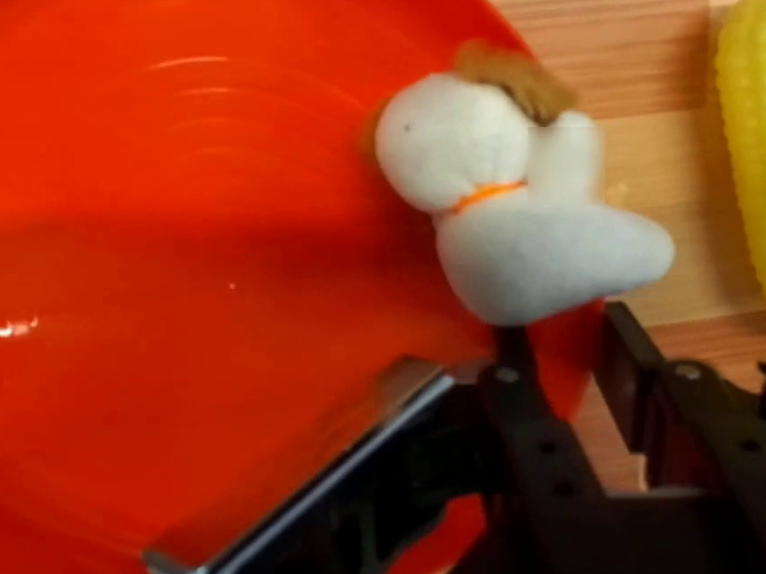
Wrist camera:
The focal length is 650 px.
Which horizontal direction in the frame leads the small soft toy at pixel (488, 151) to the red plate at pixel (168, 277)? left
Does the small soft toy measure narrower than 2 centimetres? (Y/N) N
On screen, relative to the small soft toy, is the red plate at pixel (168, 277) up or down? down
